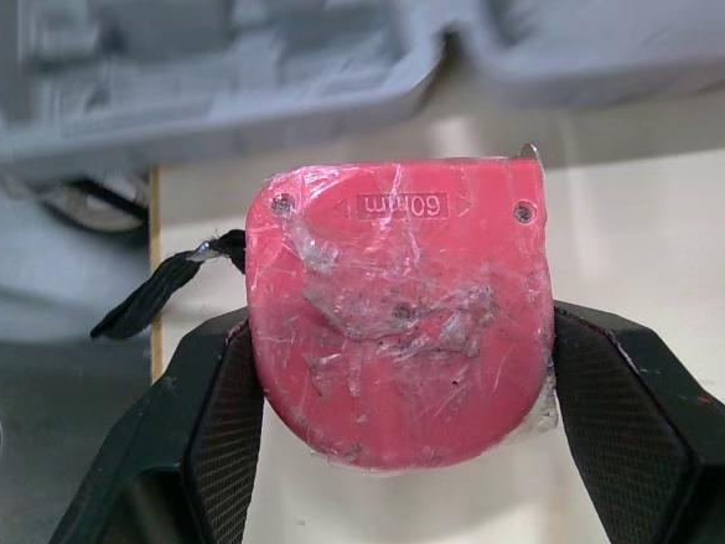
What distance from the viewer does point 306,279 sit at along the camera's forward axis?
88 mm

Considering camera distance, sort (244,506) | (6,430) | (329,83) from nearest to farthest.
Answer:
(244,506), (329,83), (6,430)

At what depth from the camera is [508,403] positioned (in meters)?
0.087

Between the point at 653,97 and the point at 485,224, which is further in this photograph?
the point at 653,97

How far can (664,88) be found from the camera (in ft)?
0.418

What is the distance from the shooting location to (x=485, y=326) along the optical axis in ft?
0.288

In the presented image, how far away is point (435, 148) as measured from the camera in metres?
0.133

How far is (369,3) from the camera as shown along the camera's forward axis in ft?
0.420

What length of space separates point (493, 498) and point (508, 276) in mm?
55

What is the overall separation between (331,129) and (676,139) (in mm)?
94

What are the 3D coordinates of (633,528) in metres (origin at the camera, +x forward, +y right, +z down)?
(0.068, 0.038, 0.036)

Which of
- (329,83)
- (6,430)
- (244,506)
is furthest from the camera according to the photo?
(6,430)

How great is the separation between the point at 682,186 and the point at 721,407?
0.289 ft

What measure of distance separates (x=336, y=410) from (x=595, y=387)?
0.044 m

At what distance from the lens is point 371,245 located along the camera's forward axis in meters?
0.089

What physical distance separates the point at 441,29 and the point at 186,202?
80mm

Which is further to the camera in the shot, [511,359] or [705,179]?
[705,179]

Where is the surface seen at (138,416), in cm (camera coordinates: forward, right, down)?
(6.5, -3.0, 1.9)

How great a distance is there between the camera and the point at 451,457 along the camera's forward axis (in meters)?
0.087

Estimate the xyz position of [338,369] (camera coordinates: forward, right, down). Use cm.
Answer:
(8.6, -0.4, 1.7)

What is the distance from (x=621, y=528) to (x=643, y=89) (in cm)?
10.8

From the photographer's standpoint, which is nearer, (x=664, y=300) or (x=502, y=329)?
(x=502, y=329)

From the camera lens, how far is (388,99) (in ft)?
0.388
